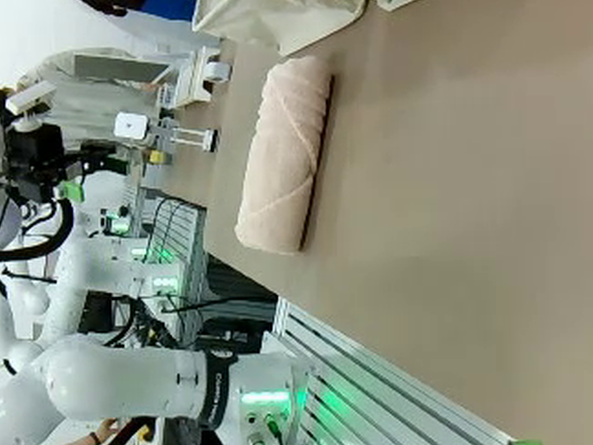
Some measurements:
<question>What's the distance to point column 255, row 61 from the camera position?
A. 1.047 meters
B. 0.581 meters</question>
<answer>A.</answer>
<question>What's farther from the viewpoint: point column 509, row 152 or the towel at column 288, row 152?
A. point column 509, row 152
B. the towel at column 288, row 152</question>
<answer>B.</answer>
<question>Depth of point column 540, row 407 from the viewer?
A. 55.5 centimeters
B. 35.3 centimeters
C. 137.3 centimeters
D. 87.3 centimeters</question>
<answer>B.</answer>
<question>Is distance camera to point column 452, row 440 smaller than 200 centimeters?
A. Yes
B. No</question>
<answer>A.</answer>
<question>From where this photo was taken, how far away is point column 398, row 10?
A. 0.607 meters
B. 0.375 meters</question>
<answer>A.</answer>
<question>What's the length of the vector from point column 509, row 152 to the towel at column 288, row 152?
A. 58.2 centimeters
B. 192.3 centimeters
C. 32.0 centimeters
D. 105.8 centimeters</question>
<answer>C.</answer>
